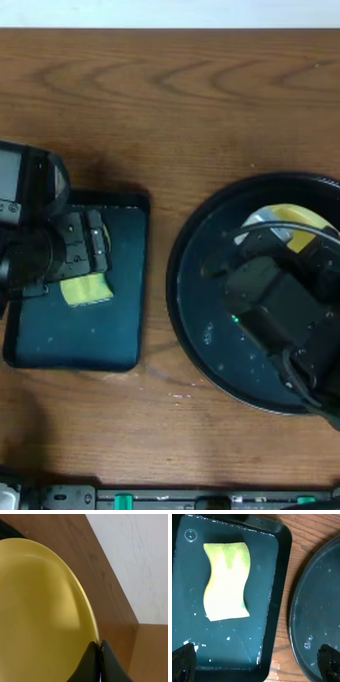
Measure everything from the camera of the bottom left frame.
The camera's distance to the spot at pixel (x=88, y=664) comes out to 6.7 centimeters.
The vector from the spot at pixel (x=139, y=643) to the spot at pixel (x=143, y=529) has a length of 58.1 centimeters.
Measured from the camera, the spot at pixel (x=126, y=551) is 58.2 centimeters away.
The z-distance from the camera to the spot at pixel (x=167, y=523) is 44.9 centimeters.
From the lens, the spot at pixel (x=112, y=592) is about 66.5 centimeters away.
